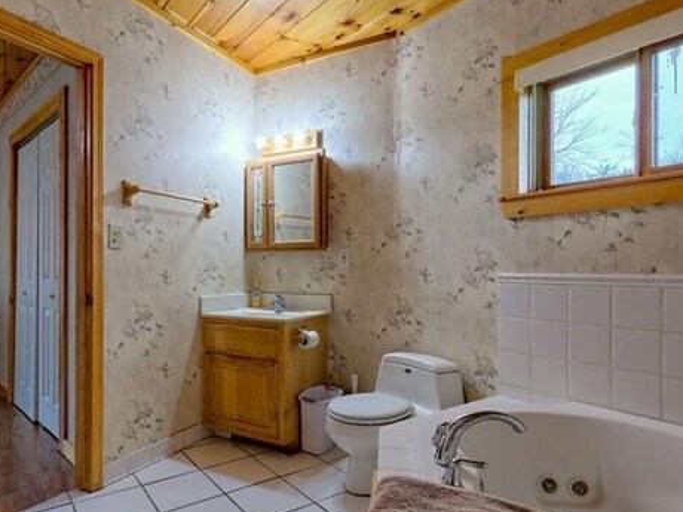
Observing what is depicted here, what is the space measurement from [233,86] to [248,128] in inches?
10.3

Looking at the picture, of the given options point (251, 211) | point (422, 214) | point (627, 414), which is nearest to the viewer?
point (627, 414)

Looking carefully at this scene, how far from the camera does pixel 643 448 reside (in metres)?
1.46

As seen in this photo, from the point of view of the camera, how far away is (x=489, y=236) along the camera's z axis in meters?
2.07

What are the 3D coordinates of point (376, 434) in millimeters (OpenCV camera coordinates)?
(143, 766, 1853)

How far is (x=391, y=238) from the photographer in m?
2.42

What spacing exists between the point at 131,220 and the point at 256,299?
0.99 meters

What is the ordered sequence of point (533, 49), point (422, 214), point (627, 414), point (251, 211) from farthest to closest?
point (251, 211), point (422, 214), point (533, 49), point (627, 414)

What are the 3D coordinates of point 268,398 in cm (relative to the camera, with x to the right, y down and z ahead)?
(-39, 76, 224)

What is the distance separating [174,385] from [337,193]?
4.68 feet

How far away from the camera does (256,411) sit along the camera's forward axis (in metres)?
2.27

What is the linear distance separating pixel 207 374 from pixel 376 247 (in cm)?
122

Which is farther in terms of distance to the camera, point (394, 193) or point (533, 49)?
point (394, 193)

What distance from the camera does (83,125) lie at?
6.18ft

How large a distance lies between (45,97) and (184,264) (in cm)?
140

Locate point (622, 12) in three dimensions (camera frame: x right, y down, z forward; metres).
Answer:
(1.00, -0.87, 1.74)

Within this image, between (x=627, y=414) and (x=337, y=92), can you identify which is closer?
(x=627, y=414)

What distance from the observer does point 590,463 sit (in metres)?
1.51

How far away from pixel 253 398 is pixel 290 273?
0.80m

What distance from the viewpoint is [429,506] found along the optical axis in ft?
2.95

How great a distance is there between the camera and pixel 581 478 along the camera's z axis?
149cm

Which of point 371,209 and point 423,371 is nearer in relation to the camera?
point 423,371

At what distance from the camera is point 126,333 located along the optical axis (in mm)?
2002
